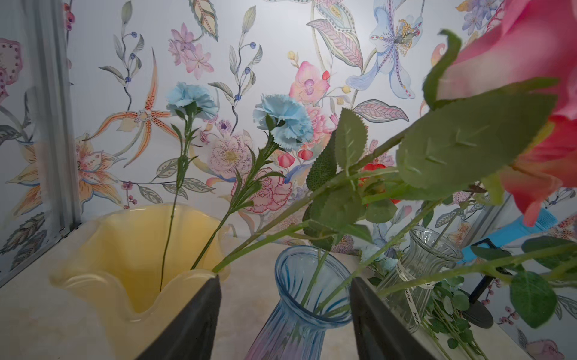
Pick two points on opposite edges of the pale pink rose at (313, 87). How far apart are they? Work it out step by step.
True span ≈ 7.7 cm
Edges: (295, 77), (324, 93)
Span in the image = √((324 - 295)² + (93 - 77)²) = 33 px
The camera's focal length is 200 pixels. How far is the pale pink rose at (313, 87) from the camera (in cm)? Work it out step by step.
Depth = focal length · true span / span in the image = 200 · 7.7 / 33 = 46.7 cm
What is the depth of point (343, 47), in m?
0.455
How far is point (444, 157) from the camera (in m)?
0.097
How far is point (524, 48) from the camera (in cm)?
7.7
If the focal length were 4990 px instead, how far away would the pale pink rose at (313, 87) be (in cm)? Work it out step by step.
Depth = focal length · true span / span in the image = 4990 · 7.7 / 33 = 1164.3 cm
